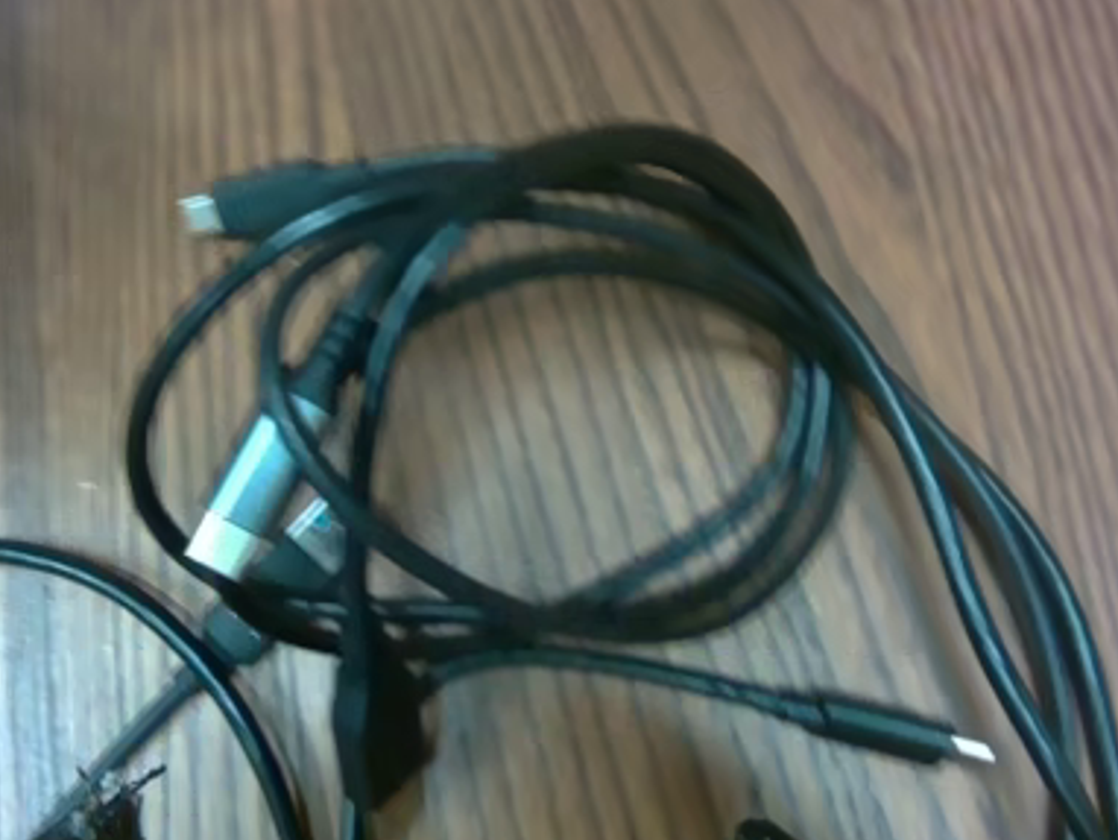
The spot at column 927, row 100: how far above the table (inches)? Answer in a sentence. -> It's 0 inches up.
